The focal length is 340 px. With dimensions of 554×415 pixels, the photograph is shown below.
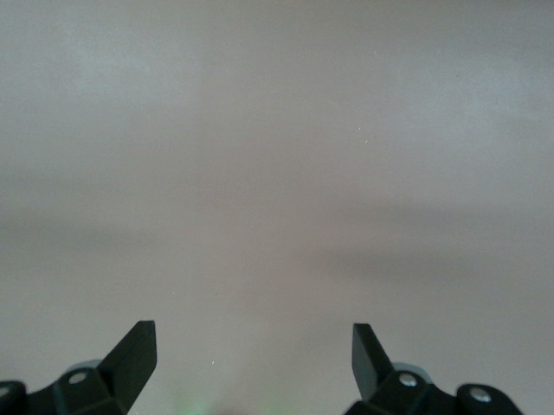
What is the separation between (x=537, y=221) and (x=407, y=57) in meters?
0.347

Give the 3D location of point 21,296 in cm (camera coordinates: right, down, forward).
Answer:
(-44.3, 15.0, 56.9)

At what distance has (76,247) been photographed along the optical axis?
0.550m

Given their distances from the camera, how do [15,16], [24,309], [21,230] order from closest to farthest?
[15,16], [21,230], [24,309]

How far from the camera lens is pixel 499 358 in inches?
24.06

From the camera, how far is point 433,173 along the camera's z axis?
20.76 inches

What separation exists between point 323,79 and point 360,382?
0.444 metres

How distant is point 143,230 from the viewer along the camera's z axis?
544 mm

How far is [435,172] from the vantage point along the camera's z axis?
1.729 ft

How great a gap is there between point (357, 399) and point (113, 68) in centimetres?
70.4

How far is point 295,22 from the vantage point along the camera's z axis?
0.472 metres

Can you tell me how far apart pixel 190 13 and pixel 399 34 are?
0.981 feet

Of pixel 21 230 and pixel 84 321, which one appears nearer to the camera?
pixel 21 230

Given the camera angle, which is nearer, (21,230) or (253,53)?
(253,53)

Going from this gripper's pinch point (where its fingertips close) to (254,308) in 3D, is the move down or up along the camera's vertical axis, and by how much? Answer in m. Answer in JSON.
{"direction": "down", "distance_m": 0.113}

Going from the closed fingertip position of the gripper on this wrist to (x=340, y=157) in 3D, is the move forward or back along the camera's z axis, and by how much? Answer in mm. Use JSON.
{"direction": "forward", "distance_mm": 356}

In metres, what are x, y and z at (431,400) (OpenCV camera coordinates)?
(0.046, 0.058, 0.099)

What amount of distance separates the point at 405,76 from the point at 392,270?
0.309m

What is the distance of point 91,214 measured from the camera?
1.759 ft

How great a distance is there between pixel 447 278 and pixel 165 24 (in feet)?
1.959

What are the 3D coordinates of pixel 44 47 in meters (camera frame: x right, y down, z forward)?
(-0.335, -0.230, 0.474)

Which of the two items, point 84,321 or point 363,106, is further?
point 84,321

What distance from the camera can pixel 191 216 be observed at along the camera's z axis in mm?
539

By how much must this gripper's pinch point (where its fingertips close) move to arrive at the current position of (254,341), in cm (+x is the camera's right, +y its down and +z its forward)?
(-3.3, 17.9, 43.4)

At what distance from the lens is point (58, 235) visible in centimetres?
54.4

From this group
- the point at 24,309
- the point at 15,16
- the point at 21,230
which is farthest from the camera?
the point at 24,309

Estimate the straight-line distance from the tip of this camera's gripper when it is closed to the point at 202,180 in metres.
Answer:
0.392
